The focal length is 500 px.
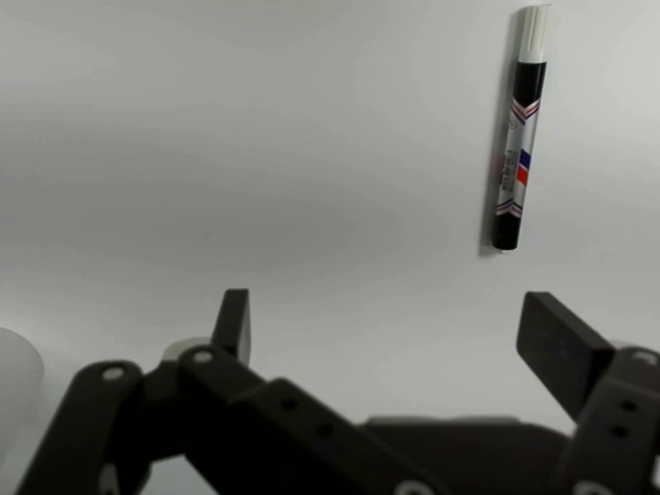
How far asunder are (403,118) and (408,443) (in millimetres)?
242

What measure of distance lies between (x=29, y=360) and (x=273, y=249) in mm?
186

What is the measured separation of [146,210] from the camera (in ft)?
1.018

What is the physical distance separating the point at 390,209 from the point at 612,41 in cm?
15.4

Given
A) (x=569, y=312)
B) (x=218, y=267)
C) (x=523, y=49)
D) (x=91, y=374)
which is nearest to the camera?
(x=91, y=374)

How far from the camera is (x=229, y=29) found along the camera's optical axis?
0.270 m

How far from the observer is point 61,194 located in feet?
0.981

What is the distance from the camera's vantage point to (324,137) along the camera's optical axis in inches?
11.94

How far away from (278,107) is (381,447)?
0.800 ft

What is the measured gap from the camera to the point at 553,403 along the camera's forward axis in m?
0.428

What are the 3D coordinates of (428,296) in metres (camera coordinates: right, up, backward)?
(0.070, -0.035, -0.365)

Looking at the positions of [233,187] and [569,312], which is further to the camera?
[233,187]

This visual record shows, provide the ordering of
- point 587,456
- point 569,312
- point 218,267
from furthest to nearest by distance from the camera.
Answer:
1. point 218,267
2. point 569,312
3. point 587,456

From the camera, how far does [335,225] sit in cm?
33.1

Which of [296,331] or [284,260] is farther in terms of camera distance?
[296,331]

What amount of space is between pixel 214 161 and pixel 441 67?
0.143m

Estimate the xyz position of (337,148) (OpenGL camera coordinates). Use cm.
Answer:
(0.4, 6.0, -30.7)

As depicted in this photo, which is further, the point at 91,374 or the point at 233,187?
the point at 233,187

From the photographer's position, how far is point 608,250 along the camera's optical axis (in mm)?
365

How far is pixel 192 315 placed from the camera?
1.149ft

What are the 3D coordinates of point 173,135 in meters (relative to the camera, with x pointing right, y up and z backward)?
(-0.092, 0.066, -0.292)

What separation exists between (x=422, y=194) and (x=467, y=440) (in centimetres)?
24.6

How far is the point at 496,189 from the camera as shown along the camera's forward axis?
1.090 ft
